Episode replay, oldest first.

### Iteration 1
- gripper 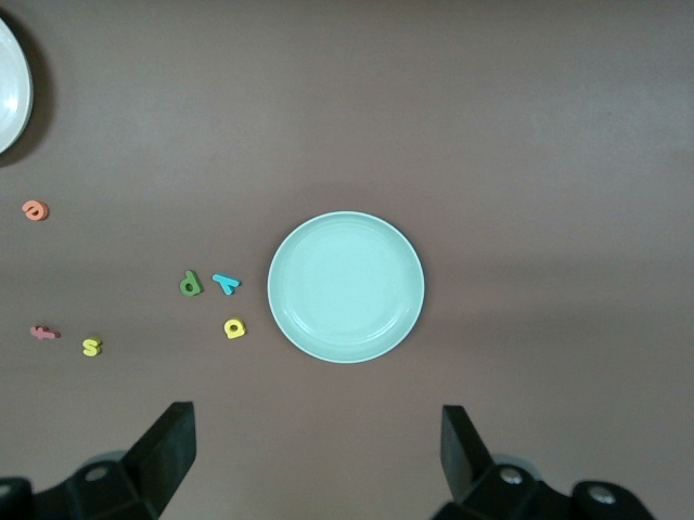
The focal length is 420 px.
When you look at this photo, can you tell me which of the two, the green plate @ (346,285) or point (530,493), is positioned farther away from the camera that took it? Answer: the green plate @ (346,285)
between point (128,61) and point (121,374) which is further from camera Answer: point (121,374)
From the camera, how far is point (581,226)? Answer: 54 centimetres

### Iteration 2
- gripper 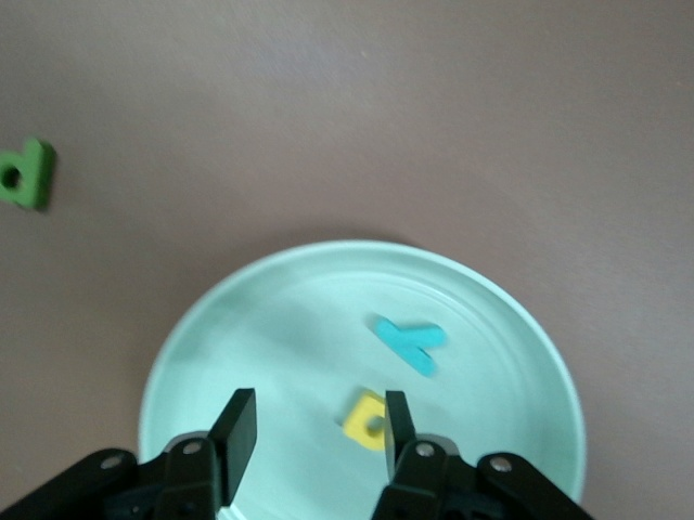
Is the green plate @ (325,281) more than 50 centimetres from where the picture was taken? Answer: no
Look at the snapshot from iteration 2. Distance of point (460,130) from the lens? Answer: 19 centimetres
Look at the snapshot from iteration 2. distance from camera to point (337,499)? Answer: 21 centimetres
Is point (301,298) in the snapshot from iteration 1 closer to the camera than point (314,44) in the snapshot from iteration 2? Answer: no
